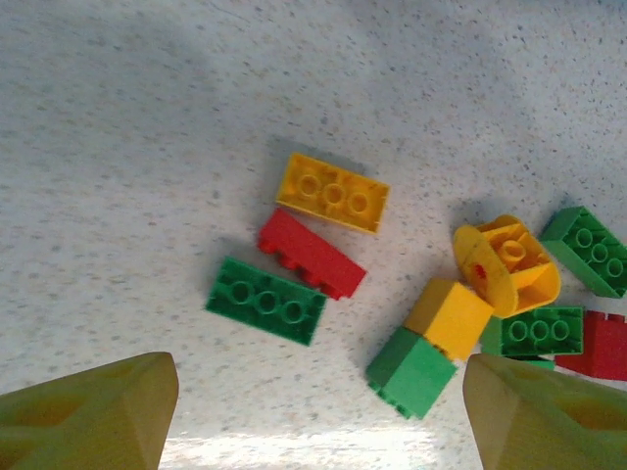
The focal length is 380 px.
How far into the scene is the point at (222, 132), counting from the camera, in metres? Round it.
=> 0.24 m from the camera.
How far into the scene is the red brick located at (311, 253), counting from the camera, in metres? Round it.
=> 0.21 m from the camera.
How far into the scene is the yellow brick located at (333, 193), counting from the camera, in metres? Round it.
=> 0.23 m from the camera.
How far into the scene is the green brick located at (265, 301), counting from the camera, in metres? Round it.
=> 0.22 m from the camera.
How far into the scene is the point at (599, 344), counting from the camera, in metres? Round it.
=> 0.25 m from the camera.
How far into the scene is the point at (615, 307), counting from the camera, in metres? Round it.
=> 0.29 m from the camera.
